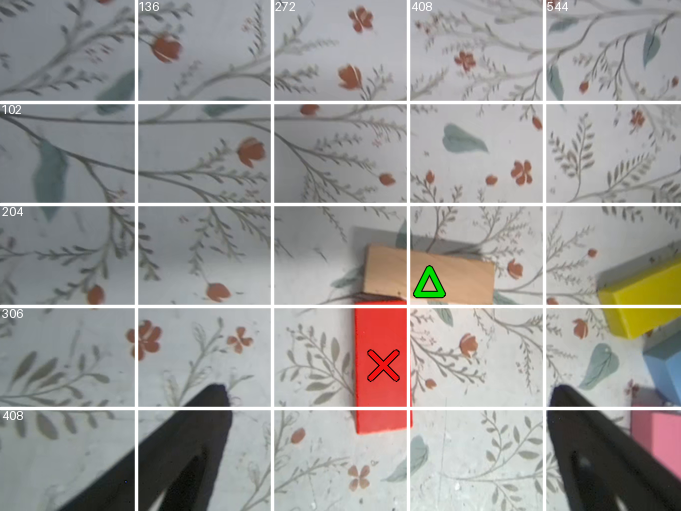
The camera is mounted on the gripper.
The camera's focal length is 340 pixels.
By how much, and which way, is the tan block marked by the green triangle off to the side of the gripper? 0.9 inches to the right
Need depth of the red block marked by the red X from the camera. 6.9 inches
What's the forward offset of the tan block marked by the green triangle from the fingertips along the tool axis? 3.4 inches
